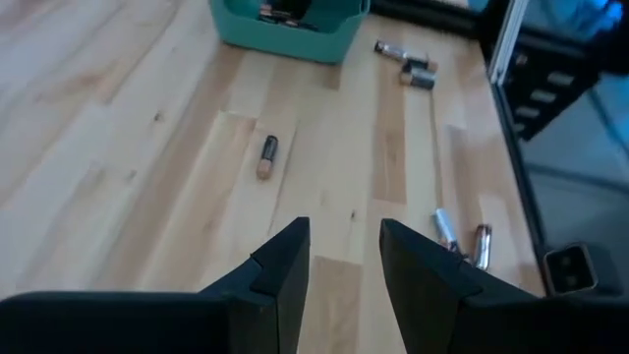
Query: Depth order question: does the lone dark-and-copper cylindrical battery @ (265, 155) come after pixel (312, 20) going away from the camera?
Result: nope
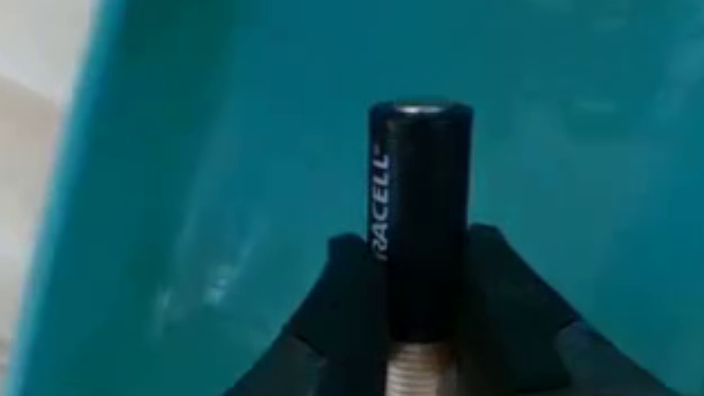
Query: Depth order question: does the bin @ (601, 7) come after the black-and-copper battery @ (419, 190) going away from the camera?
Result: yep
